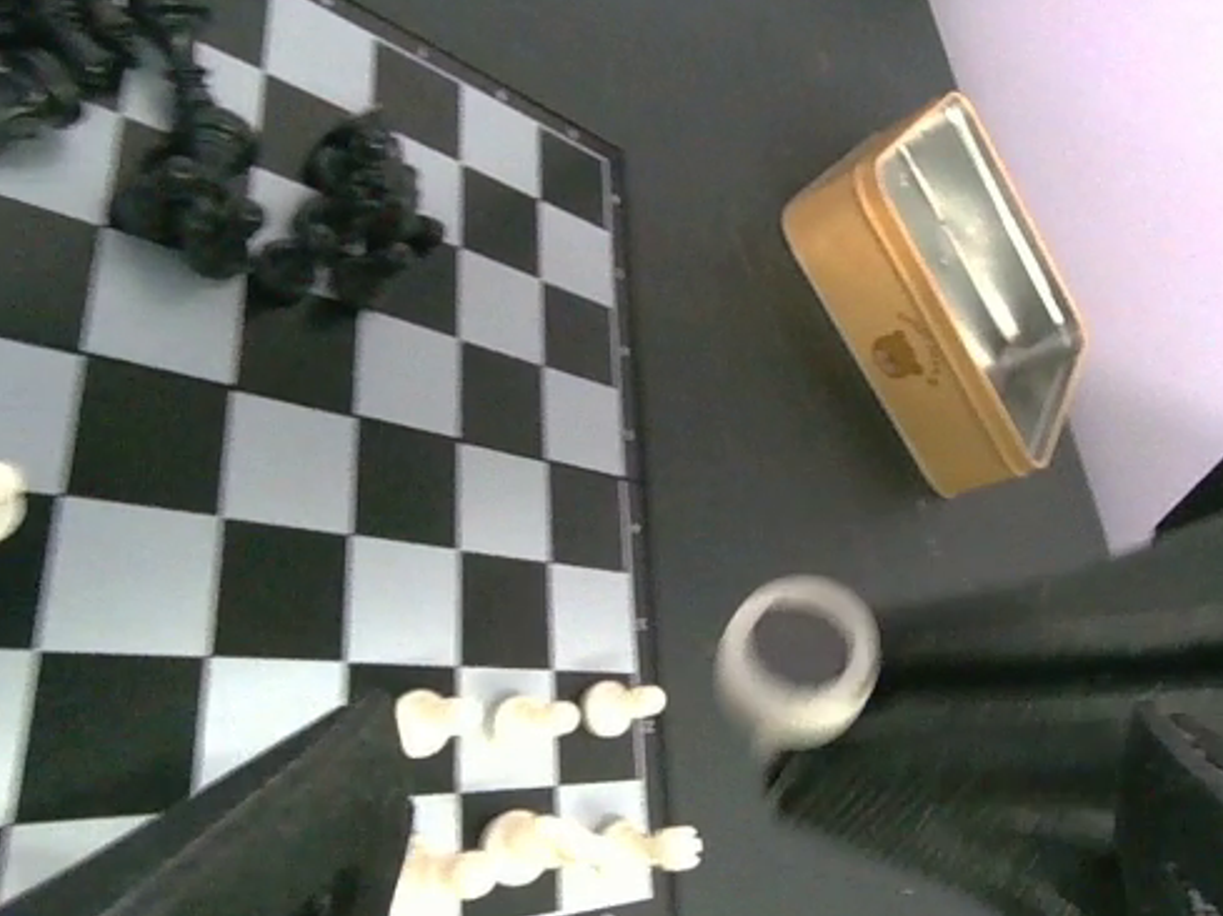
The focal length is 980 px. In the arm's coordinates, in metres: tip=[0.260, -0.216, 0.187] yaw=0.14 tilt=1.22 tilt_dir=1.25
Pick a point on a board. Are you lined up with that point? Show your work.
Board: pixel (308, 506)
Going straight down, the gripper lands at: (765, 763)
Error right in the image ≈ 0.014 m (as if seen from straight overhead; perspective puts the point's pixel left of the landing spot)
Error up in the image ≈ 0.086 m
Image right, in the arm's axes = (cos(yaw), sin(yaw)) = (cos(0.14), sin(0.14)) = (0.990, 0.140)
Image up, in the arm's axes = (-sin(yaw), cos(yaw)) = (-0.140, 0.990)
Move = error right × image right + error up × image up = 0.014 × (0.990, 0.140) + 0.086 × (-0.140, 0.990) = (0.002, 0.087) m
Goal = tip + move = (0.260, -0.216) + (0.002, 0.087) = (0.262, -0.129) m
Distance to move = √(0.002² + 0.087²) = 0.087 m
Lined up (within 0.02 m)? 0.087 ≥ 0.02, so no
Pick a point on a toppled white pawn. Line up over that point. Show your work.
Toppled white pawn: pixel (614, 707)
Going straight down, the gripper lands at: (765, 763)
Error right in the image ≈ 0.112 m (as if seen from straight overhead; perspective puts the point's pixel left of the landing spot)
Error up in the image ≈ 0.058 m
Image right, in the arm's axes = (cos(yaw), sin(yaw)) = (cos(0.14), sin(0.14)) = (0.990, 0.140)
Image up, in the arm's axes = (-sin(yaw), cos(yaw)) = (-0.140, 0.990)
Move = error right × image right + error up × image up = 0.112 × (0.990, 0.140) + 0.058 × (-0.140, 0.990) = (0.103, 0.073) m
Goal = tip + move = (0.260, -0.216) + (0.103, 0.073) = (0.363, -0.143) m
Distance to move = √(0.103² + 0.073²) = 0.126 m
Lined up before the move (within 0.02 m)? 0.126 ≥ 0.02, so no
